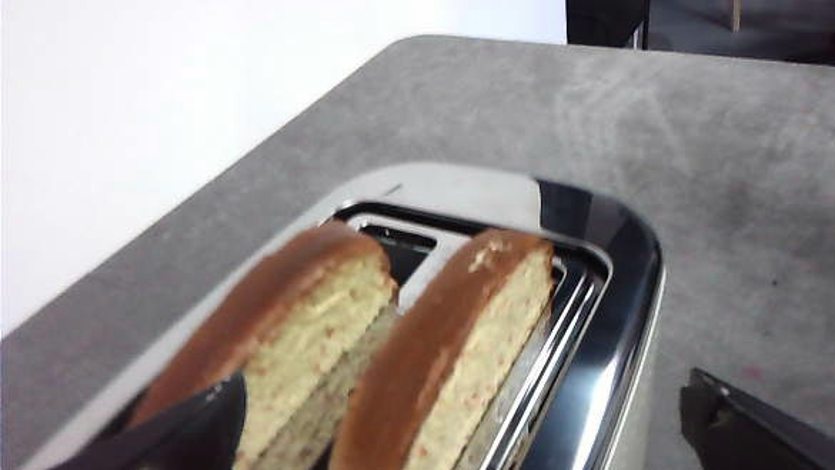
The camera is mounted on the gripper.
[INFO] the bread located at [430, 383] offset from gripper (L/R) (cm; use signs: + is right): -0.9
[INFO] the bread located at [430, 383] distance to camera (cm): 15.2
